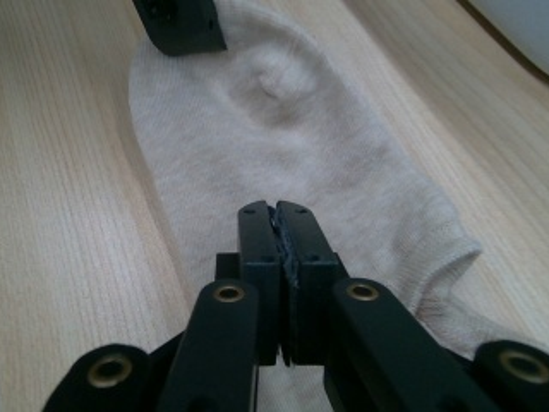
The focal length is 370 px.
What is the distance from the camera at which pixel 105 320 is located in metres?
0.115

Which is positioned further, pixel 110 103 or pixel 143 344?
pixel 110 103

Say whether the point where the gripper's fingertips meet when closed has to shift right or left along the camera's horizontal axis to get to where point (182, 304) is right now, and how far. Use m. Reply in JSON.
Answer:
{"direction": "left", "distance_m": 0.028}

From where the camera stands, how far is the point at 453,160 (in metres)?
0.144

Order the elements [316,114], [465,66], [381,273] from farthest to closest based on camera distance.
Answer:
[465,66]
[316,114]
[381,273]

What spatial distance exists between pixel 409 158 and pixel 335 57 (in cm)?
5.5

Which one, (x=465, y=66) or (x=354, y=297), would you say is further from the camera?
(x=465, y=66)

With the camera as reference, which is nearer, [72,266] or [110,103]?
[72,266]

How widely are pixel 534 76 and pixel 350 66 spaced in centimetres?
7.4

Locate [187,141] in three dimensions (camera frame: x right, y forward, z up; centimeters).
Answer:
(-3.1, 13.1, 2.3)

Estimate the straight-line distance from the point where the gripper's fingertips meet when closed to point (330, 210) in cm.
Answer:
2.2

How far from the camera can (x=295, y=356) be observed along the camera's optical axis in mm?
70

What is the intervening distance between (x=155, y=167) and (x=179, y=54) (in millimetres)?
41

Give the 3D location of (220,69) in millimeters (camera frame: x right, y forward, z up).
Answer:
(-22, 146, 54)

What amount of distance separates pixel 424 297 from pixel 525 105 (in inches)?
3.85

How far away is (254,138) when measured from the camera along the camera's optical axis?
133mm

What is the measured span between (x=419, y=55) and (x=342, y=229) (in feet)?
0.302

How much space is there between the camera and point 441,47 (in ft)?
0.543

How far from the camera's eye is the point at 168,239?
127mm

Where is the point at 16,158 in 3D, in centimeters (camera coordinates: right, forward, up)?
(-10.0, 13.5, 1.8)

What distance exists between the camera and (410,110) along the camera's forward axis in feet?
0.500

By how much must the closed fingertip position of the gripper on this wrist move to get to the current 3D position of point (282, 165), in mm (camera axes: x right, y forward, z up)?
(4, 15, 20)

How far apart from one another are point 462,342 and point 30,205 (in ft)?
0.481

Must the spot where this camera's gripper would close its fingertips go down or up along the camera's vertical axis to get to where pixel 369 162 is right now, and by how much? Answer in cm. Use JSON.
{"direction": "up", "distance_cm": 2.1}

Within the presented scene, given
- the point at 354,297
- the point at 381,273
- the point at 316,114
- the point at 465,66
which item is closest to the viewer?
the point at 354,297

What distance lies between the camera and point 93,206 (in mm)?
130

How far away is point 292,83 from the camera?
0.138m
